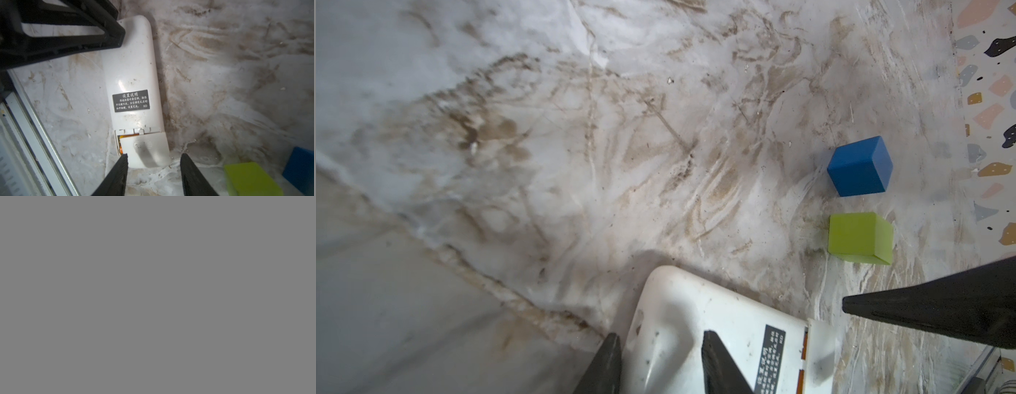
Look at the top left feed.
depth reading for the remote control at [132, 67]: 4 inches.
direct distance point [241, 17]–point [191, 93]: 3 inches.
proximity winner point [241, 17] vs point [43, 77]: Point [241, 17].
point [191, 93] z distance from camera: 4 inches.
